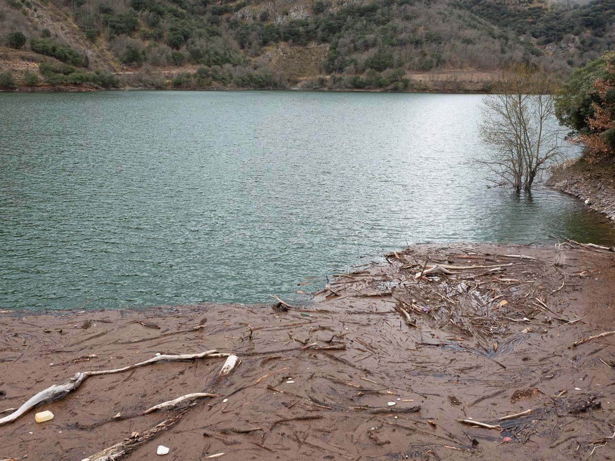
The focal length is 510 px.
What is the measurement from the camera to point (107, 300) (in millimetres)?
17673

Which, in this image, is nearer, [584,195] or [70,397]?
[70,397]

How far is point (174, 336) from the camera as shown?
14.6 metres

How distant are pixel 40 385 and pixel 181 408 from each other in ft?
12.1

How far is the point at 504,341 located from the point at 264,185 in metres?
22.9

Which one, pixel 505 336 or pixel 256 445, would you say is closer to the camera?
pixel 256 445

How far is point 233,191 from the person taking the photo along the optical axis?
108ft

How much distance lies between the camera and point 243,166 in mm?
41123

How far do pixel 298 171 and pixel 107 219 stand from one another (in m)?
16.8

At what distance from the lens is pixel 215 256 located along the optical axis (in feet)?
71.9

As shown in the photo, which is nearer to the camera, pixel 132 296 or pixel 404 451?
pixel 404 451

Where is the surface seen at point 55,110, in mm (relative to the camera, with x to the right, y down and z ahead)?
(-36736, -17425, 74353)

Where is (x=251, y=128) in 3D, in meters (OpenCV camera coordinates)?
(-7.03, -12.87, 64.33)

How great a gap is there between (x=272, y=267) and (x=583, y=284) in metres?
11.8

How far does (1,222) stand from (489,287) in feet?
74.8

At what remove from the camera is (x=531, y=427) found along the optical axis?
1025 cm

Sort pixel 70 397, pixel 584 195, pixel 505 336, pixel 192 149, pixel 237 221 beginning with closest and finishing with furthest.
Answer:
pixel 70 397 < pixel 505 336 < pixel 237 221 < pixel 584 195 < pixel 192 149

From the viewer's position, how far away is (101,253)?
21866 mm

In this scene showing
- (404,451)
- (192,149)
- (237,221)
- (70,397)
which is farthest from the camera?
(192,149)

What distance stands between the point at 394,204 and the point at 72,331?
813 inches

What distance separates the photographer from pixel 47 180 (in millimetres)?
33945

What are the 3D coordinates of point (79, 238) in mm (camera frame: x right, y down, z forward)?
(-10498, 364, 23478)

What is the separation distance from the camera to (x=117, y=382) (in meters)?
12.0
